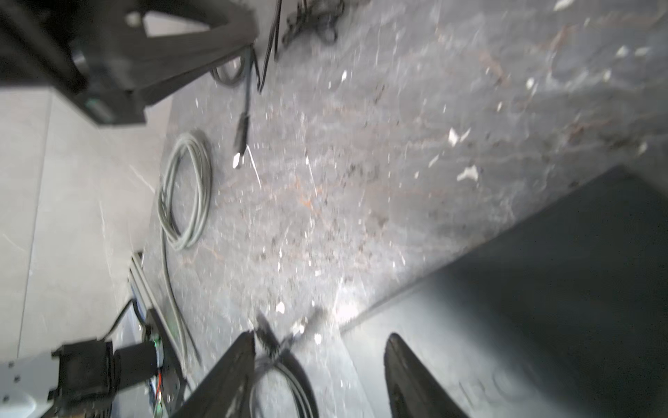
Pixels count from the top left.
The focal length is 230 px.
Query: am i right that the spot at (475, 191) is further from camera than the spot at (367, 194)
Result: No.
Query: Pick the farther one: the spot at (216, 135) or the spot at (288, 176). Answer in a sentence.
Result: The spot at (216, 135) is more distant.
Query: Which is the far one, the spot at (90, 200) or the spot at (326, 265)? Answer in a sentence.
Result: The spot at (90, 200), it's more distant.
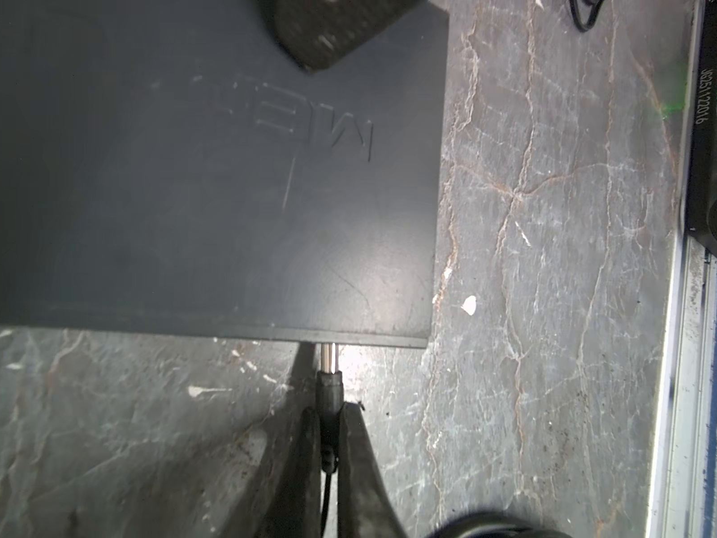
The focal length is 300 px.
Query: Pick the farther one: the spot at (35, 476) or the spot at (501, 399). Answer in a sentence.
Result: The spot at (501, 399) is more distant.
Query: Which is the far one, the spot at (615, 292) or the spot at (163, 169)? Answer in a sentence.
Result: The spot at (615, 292), it's more distant.
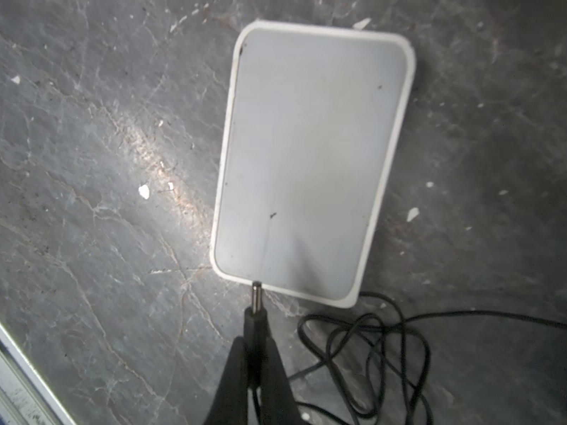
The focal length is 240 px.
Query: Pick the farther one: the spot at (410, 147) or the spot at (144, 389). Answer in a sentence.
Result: The spot at (144, 389) is more distant.
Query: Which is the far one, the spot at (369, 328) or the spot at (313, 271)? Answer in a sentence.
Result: The spot at (369, 328), it's more distant.
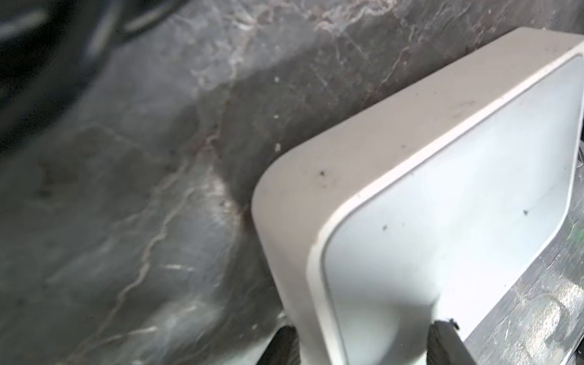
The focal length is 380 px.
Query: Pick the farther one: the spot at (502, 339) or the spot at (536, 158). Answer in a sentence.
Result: The spot at (502, 339) is more distant.
